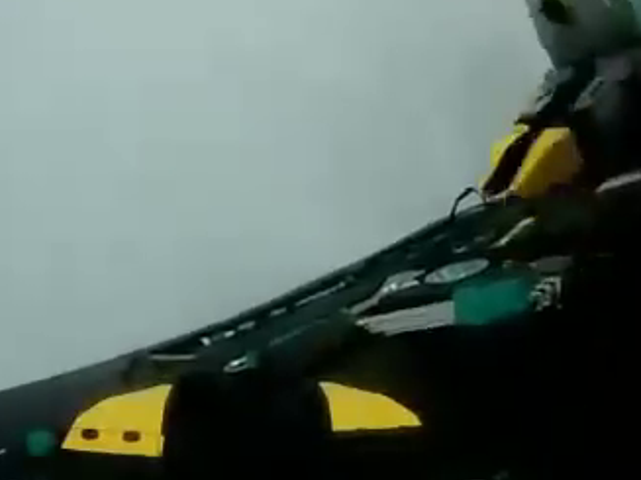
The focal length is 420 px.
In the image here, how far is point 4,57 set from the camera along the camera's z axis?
47.8 cm

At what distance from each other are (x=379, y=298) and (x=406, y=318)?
0.238ft

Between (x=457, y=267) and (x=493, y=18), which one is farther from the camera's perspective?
(x=493, y=18)

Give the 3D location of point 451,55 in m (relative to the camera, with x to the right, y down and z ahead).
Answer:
(0.376, -0.486, 1.015)

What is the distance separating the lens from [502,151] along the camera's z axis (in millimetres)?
250

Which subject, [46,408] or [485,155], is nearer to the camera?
[46,408]

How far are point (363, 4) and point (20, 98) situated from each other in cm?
77.9

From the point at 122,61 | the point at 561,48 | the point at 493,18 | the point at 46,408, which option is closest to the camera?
the point at 561,48

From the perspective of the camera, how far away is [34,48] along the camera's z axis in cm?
50.6

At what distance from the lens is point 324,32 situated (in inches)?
31.80

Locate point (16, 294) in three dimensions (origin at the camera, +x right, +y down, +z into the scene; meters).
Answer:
(-0.429, 0.090, 0.476)

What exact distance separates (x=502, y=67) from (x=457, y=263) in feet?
3.51

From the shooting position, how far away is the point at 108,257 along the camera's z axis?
1.822ft

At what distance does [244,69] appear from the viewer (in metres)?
0.70

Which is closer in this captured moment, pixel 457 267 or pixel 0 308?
pixel 457 267

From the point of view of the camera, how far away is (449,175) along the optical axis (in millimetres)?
942

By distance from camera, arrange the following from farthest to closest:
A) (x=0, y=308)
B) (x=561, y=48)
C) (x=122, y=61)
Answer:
(x=122, y=61) → (x=0, y=308) → (x=561, y=48)

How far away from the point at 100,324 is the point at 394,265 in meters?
0.42

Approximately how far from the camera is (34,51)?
50.6 centimetres

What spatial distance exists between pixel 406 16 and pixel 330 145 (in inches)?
18.87

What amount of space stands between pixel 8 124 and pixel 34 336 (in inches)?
12.97

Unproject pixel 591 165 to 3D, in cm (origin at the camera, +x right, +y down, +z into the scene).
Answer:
(15.7, -3.7, 19.8)

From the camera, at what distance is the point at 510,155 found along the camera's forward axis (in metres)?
0.24
